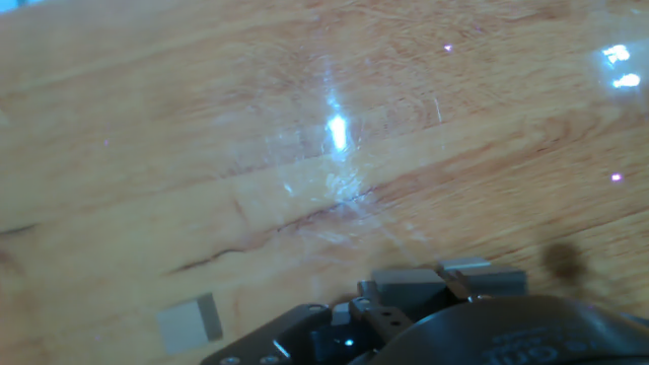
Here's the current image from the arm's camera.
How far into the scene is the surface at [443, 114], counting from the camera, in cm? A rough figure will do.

That's 33 cm.

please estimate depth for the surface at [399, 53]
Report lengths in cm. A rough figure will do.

Estimated at 33 cm.

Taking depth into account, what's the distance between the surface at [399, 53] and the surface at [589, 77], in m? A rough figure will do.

Roughly 0.13 m.

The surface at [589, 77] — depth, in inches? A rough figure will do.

The camera is 13 in from the surface at [589, 77].

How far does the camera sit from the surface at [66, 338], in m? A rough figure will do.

That's 0.34 m.

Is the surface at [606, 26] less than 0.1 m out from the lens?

No.

